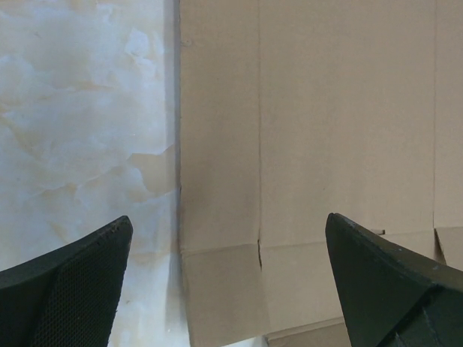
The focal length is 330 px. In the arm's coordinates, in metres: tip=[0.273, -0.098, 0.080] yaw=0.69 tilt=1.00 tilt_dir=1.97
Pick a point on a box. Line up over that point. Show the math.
Box: pixel (363, 104)
Where the gripper would land: (187, 216)
Offset right in the picture ≈ 0.152 m
Offset up in the picture ≈ 0.093 m
Picture right, in the arm's axes = (cos(yaw), sin(yaw)) = (cos(0.69), sin(0.69)) = (0.771, 0.637)
Picture up, in the arm's axes = (-sin(yaw), cos(yaw)) = (-0.637, 0.771)
Move = offset right * picture right + offset up * picture up = 0.152 * (0.771, 0.637) + 0.093 * (-0.637, 0.771) = (0.058, 0.169) m
Target = tip + move = (0.273, -0.098) + (0.058, 0.169) = (0.331, 0.071) m
Distance to move = sqrt(0.058^2 + 0.169^2) = 0.179 m
Already lined up (within 0.02 m)? 0.179 >= 0.02, so no
